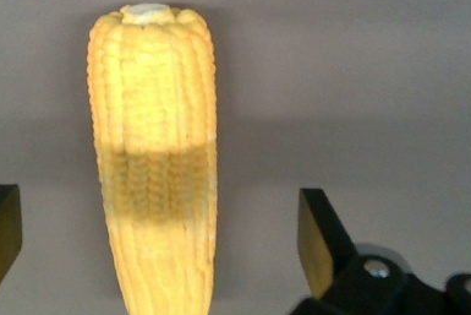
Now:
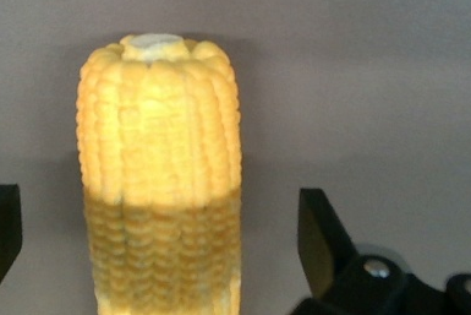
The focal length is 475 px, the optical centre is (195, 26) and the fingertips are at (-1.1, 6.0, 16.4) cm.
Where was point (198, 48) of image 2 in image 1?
[181, 14]
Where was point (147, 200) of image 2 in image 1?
[143, 130]
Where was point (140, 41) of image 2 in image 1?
[135, 9]
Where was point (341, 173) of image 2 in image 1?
[319, 126]
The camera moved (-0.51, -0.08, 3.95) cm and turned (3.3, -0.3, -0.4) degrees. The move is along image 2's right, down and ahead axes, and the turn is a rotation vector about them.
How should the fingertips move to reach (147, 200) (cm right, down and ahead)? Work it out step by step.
In image 1: (143, 130)
Lens distortion: small
With the camera's turn undone = (143, 130) rotated by (-3.3, 0.3, 0.4) degrees = (144, 159)
Disparity in y = 159 − 200 = -41 px
Pixels from centre = 159 − 26 = 133 px
Depth = (focal length × move down − pixels from centre × move ahead) / disparity = (475 × (-0.08) − 133 × 3.95) / (-41) = (-38 − 525.35) / (-41) = -563.35 / (-41) = 13.7 cm
Right of the camera = (x − centre x) × depth / focal length = (147 − 195) × 13.7 / 475 = -1.4 cm
Down from the camera = (y − centre y) × depth / focal length = (200 − 26) × 13.7 / 475 = 5.0 cm
Offset = (right, down, depth) − fingertips = (-1.4, 5.0, 13.7) − (-1.1, 6.0, 16.4) = (-0.3, -1.0, -2.7) cm
Would closing now pinch that exact spot? maybe
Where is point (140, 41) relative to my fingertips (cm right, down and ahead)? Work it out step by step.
In image 1: (135, 9)
Lens distortion: small
With the camera's turn undone = (135, 9) rotated by (-3.3, 0.3, 0.4) degrees = (138, 36)
Disparity in y = 36 − 41 = -5 px, too small to triangulate
Depth by eye ≈ 14.4 cm
Right of the camera = (x − centre x) × depth / focal length = (140 − 195) × 14.4 / 475 = -1.7 cm
Down from the camera = (y − centre y) × depth / focal length = (41 − 26) × 14.4 / 475 = 0.5 cm
Offset = (right, down, depth) − fingertips = (-1.7, 0.5, 14.4) − (-1.1, 6.0, 16.4) = (-0.6, -5.5, -2.0) cm
Would closing now pinch that exact spot? no
